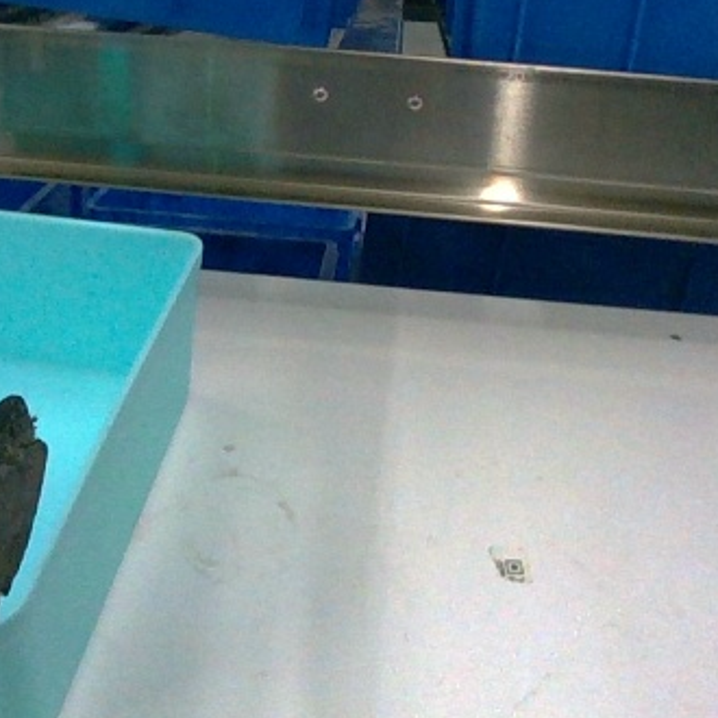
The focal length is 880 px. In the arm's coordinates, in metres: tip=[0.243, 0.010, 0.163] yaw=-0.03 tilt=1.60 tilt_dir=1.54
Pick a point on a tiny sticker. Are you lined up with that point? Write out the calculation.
Tiny sticker: at (510, 568)
Going straight down, the gripper lands: below the picture
Offset right in the picture ~ 0.091 m
Offset up in the picture ~ 0.213 m
Picture right, in the arm's axes = (cos(yaw), sin(yaw)) = (cos(-0.03), sin(-0.03)) = (1.000, -0.030)
Picture up, in the arm's axes = (-sin(yaw), cos(yaw)) = (0.030, 1.000)
Move = offset right * picture right + offset up * picture up = 0.091 * (1.000, -0.030) + 0.213 * (0.030, 1.000) = (0.097, 0.210) m
Goal = tip + move = (0.243, 0.010) + (0.097, 0.210) = (0.340, 0.220) m
Length of the move = sqrt(0.097**2 + 0.210**2) = 0.231 m
Lined up (within 0.02 m)? 0.231 >= 0.02, so no
